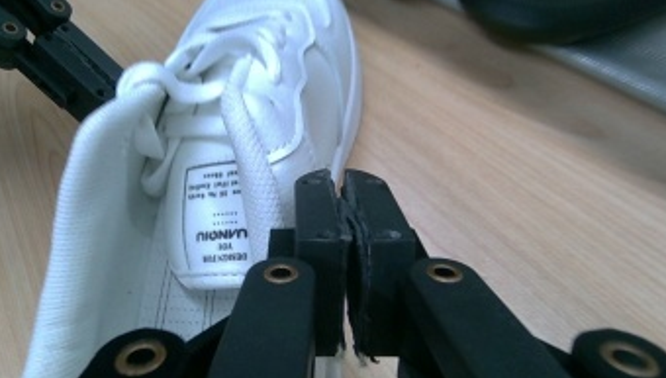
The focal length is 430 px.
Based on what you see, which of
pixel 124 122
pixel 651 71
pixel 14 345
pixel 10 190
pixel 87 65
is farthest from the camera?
pixel 10 190

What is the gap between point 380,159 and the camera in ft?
0.714

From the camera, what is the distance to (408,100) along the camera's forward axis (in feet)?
0.772

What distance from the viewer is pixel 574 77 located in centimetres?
22.8

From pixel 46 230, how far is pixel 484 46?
26.7 cm

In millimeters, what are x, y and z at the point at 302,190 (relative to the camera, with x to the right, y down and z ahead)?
(-7, 0, 96)

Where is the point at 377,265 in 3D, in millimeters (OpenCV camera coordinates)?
(8, 14, 77)

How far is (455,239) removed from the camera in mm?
190

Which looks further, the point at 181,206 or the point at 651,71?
the point at 651,71

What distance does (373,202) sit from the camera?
0.090 m

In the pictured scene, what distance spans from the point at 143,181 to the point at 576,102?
20.5 centimetres

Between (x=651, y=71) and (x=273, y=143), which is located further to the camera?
(x=651, y=71)

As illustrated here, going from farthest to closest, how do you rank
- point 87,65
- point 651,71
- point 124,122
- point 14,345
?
point 651,71
point 14,345
point 87,65
point 124,122

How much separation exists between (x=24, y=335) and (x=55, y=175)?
0.312 ft

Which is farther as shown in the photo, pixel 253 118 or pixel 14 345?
pixel 14 345

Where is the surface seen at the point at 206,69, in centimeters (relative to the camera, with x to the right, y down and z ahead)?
(-4.9, -4.6, 16.0)

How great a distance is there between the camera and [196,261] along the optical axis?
0.129 meters

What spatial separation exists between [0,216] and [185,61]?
166 millimetres

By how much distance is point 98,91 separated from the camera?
159mm

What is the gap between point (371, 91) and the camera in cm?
24.3

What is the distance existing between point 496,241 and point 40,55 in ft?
0.651

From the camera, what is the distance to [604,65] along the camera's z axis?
219 millimetres

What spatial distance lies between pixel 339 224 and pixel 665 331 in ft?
0.487
